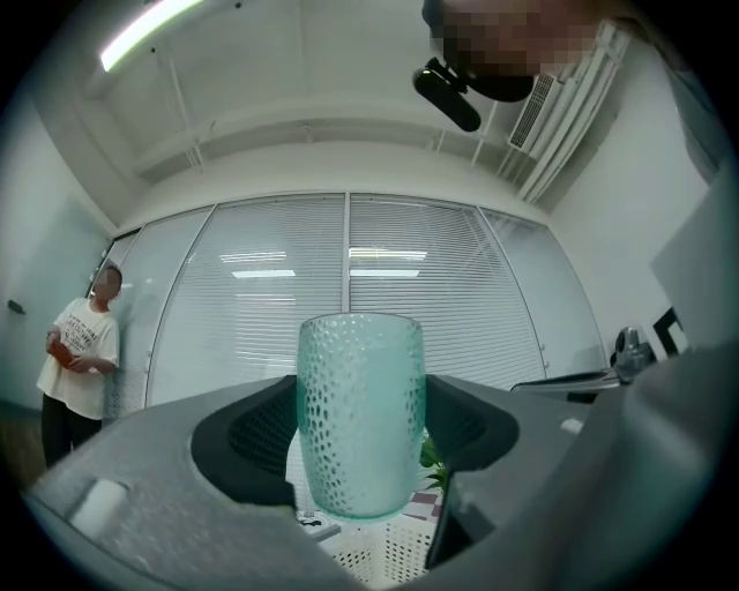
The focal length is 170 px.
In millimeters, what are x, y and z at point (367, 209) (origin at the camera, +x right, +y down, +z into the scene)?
(-7, -581, 1136)

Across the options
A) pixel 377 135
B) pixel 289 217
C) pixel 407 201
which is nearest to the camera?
pixel 289 217

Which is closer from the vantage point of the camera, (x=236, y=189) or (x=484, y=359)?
(x=484, y=359)

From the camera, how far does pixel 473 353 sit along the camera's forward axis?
0.742m

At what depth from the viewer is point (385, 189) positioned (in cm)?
125.5

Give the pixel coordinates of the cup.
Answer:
(360, 414)

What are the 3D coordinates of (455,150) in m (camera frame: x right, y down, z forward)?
(1.166, -1.924, 1.811)

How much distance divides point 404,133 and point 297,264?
2144 millimetres

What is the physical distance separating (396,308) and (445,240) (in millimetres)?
607

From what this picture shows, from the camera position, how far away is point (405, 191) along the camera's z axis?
1.277 meters

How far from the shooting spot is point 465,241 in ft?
3.542

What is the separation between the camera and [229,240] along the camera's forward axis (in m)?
0.928

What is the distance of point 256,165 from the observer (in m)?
1.392

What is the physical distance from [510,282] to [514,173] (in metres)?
2.008

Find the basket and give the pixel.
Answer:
(380, 558)

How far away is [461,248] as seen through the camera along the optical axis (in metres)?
1.041

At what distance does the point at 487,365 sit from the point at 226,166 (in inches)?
116.38

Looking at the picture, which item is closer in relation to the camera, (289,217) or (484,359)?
(484,359)

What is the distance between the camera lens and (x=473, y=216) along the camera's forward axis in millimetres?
1240
